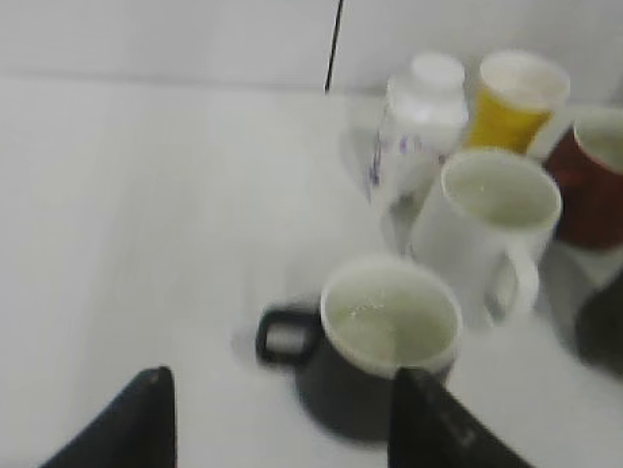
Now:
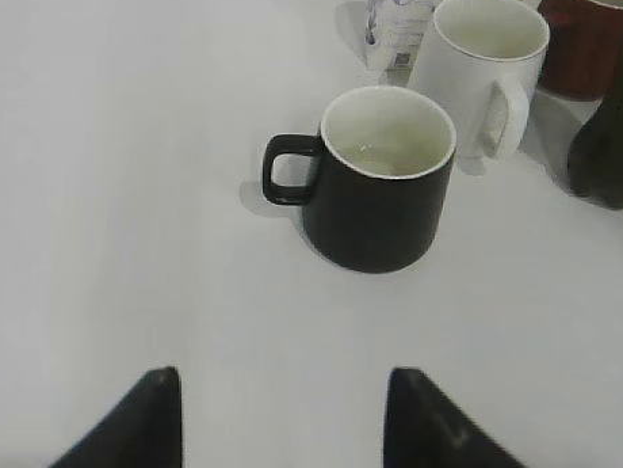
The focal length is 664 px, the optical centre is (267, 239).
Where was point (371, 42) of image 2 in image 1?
[376, 181]
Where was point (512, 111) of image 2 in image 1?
[521, 286]
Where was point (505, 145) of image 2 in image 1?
[514, 313]
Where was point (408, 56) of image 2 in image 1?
[413, 199]
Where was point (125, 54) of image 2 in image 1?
[122, 178]
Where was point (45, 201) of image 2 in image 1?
[24, 349]
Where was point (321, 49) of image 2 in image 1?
[324, 181]
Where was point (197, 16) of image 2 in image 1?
[199, 138]
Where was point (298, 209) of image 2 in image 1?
[292, 370]
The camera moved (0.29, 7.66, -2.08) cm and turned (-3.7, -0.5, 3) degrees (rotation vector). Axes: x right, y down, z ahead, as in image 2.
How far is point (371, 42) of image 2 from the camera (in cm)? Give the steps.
In image 1: (376, 181)
Lens distortion: small
With the camera's turn undone = (376, 181) rotated by (3.7, 0.5, -3) degrees = (379, 132)
Disparity in y = 132 - 42 = 90 px
Pixels from centre = 132 - 239 = -107 px
Depth = (focal length * move down - pixels from centre * move ahead) / disparity = (664 * 7.66 - (-107) * (-2.08)) / 90 = (5086.24 - 222.56) / 90 = 4863.68 / 90 = 54.0 cm
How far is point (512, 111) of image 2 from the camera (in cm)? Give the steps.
In image 1: (521, 286)
Lens distortion: small
With the camera's turn undone = (521, 286) rotated by (3.7, 0.5, -3) degrees = (528, 230)
Disparity in y = 230 - 111 = 119 px
Pixels from centre = 230 - 239 = -9 px
Depth = (focal length * move down - pixels from centre * move ahead) / disparity = (664 * 7.66 - (-9) * (-2.08)) / 119 = (5086.24 - 18.72) / 119 = 5067.52 / 119 = 42.6 cm
